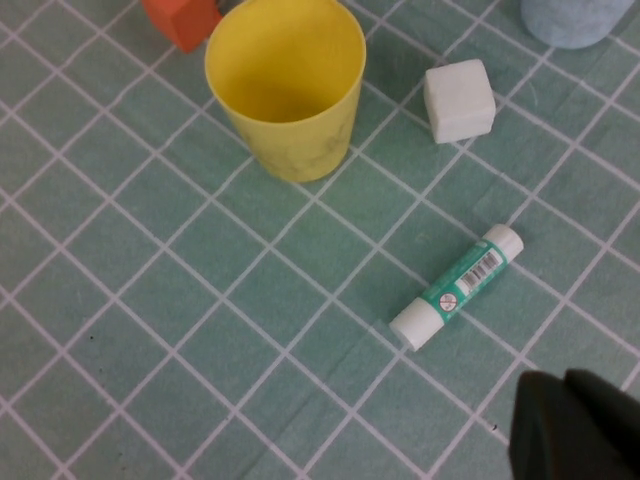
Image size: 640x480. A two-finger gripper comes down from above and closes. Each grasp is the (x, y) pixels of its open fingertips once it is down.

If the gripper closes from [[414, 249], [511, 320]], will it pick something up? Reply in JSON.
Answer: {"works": true}

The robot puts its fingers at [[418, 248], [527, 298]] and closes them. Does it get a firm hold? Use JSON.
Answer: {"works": true}

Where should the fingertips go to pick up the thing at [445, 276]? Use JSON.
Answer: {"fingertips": [[427, 263], [484, 317]]}

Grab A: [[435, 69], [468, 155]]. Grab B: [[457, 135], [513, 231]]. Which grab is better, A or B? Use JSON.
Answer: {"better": "A", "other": "finger_hits_object"}

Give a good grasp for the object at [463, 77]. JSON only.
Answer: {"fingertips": [[407, 121], [500, 100]]}

